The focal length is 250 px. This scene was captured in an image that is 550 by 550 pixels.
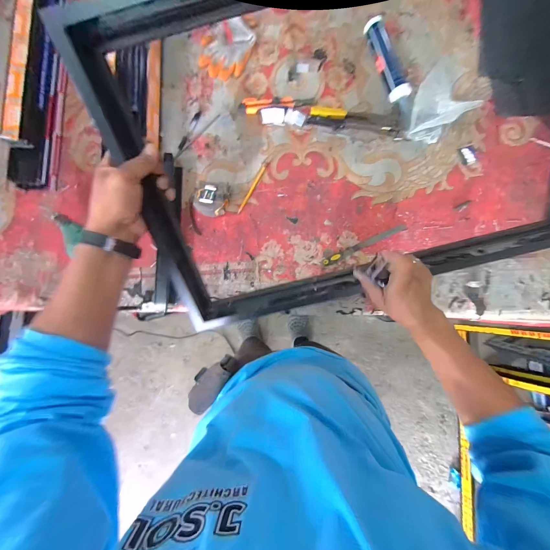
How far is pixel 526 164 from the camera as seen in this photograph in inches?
25.61

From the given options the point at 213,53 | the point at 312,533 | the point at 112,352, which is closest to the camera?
the point at 312,533

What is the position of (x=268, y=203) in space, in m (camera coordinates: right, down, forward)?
(-0.017, -0.188, 0.662)

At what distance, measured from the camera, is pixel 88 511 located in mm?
222

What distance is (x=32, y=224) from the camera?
2.205ft

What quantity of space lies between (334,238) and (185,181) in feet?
1.368

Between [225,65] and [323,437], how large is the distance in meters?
0.884

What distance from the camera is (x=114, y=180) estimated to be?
300mm

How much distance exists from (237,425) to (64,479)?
173 mm

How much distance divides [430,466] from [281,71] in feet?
5.865

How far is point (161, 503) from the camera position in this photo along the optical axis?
0.217m

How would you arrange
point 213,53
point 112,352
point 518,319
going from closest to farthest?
1. point 518,319
2. point 213,53
3. point 112,352

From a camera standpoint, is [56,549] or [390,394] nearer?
[56,549]

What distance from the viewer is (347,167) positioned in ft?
2.183

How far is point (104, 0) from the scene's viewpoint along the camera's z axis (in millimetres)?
258

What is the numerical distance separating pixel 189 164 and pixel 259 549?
0.731m

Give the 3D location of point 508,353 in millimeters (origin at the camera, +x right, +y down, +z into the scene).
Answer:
(1156, 387, 1256)

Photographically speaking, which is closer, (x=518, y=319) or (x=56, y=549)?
(x=56, y=549)

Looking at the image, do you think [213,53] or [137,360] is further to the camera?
[137,360]

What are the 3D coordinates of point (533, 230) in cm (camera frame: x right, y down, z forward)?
(42.3, -7.3, 41.5)

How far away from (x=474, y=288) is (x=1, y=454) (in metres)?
0.832

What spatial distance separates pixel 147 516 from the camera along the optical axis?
0.205 metres

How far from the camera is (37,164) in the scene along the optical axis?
64.8 centimetres
